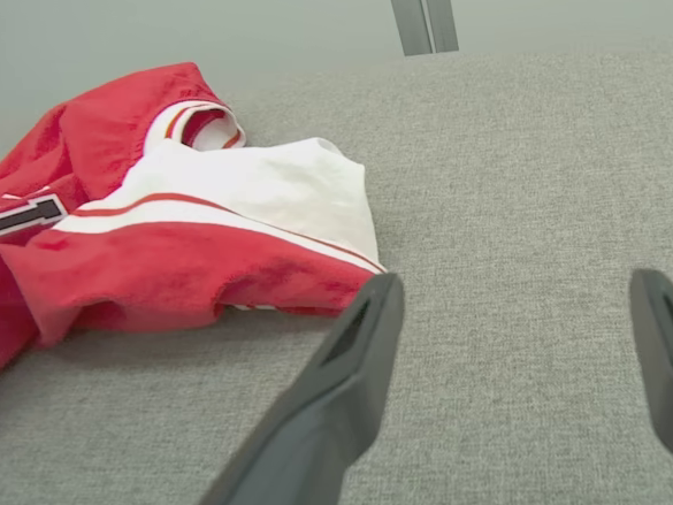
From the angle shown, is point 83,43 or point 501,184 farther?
point 83,43

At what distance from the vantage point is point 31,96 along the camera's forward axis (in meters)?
0.994

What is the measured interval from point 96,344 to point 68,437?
42 millimetres

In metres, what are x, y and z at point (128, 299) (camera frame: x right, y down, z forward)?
(-0.068, 0.016, 0.218)

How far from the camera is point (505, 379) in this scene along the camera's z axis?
7.40 inches

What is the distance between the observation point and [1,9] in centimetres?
91.1

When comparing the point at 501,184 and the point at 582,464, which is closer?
the point at 582,464

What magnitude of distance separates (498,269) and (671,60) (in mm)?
228

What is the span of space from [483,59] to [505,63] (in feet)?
0.080

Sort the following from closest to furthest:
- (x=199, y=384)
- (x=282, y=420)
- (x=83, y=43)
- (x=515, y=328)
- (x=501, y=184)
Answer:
(x=282, y=420) < (x=515, y=328) < (x=199, y=384) < (x=501, y=184) < (x=83, y=43)

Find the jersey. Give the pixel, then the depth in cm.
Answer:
[45,257], 23.3 cm

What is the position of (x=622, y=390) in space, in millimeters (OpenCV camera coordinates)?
(91, 46, 170)

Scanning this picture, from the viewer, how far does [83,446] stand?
0.761 feet

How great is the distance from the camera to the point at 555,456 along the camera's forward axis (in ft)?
0.541

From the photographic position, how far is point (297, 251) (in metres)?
0.217

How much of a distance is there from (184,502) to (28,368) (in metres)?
0.107

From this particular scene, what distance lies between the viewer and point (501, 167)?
27.7 cm

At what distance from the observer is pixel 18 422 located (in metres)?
0.251
